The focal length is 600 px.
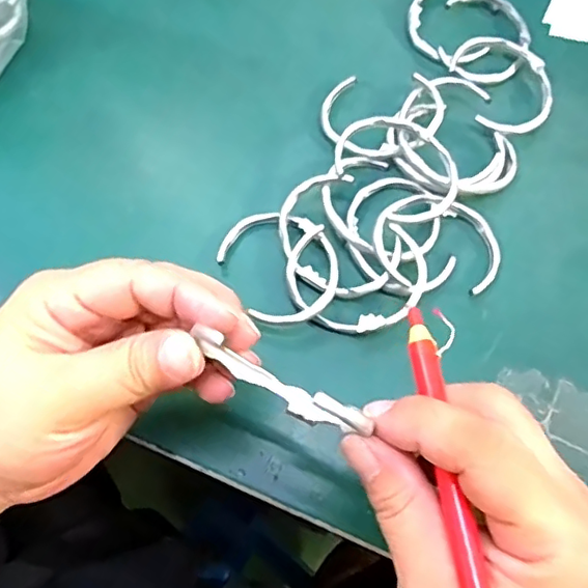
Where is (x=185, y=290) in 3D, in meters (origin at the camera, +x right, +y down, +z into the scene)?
(-0.038, -0.001, 0.209)

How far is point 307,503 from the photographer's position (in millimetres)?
269

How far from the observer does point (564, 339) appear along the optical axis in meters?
0.293

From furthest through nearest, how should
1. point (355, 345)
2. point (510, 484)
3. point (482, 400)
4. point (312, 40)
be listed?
1. point (312, 40)
2. point (355, 345)
3. point (482, 400)
4. point (510, 484)

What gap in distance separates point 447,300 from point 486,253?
3.5 cm

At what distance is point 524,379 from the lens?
28.5 cm

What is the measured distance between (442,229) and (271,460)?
0.148 meters

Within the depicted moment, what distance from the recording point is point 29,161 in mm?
340

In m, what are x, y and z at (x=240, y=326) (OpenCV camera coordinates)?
(-0.019, 0.012, 0.217)

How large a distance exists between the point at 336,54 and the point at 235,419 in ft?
0.748

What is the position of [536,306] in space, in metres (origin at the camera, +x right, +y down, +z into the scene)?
(0.124, 0.006, 0.301)

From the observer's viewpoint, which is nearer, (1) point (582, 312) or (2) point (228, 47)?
(1) point (582, 312)

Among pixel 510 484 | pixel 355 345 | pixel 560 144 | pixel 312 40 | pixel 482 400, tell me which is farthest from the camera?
pixel 312 40

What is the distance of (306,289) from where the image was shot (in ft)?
1.002

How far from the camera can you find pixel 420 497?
7.40 inches

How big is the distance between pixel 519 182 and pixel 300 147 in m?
0.124

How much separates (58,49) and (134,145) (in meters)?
0.082

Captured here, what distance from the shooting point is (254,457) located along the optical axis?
279 mm

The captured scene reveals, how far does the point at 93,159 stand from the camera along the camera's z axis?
1.114ft

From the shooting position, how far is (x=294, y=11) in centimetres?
37.6

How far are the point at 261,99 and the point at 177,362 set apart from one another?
0.202 meters

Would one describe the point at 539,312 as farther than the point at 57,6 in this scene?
No

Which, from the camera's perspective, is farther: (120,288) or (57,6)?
(57,6)
